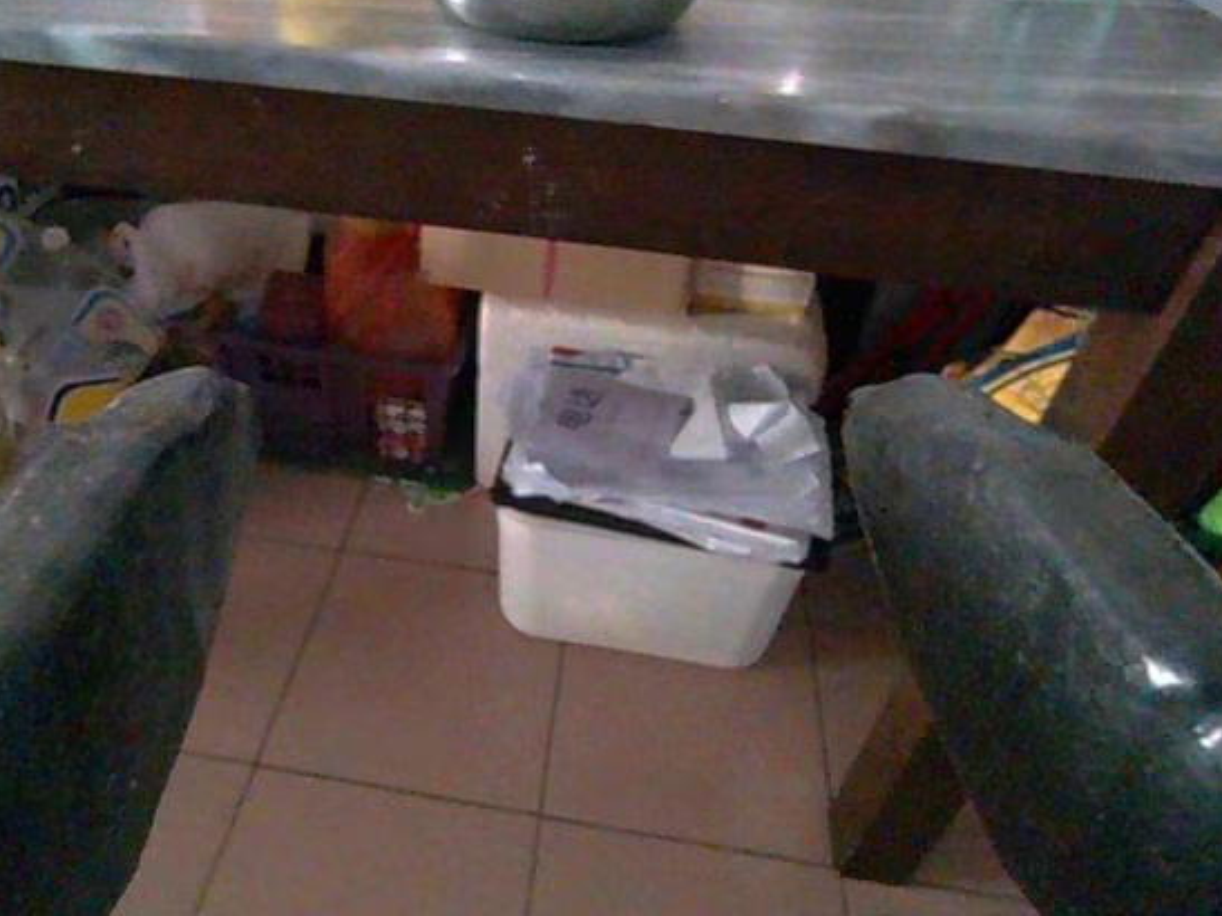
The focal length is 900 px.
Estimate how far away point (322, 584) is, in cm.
104.0
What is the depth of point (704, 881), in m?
0.81
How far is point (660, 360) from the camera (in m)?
0.97
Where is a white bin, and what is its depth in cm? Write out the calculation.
Location: (575, 581)
Opposite edges: (500, 573), (787, 604)
Size in the image = √((787 - 500)² + (604 - 573)²) = 289 px
Physical size ≈ 29.1 cm
Depth = focal length × physical size / size in the image = 900 × 29.1 / 289 = 90.6 cm
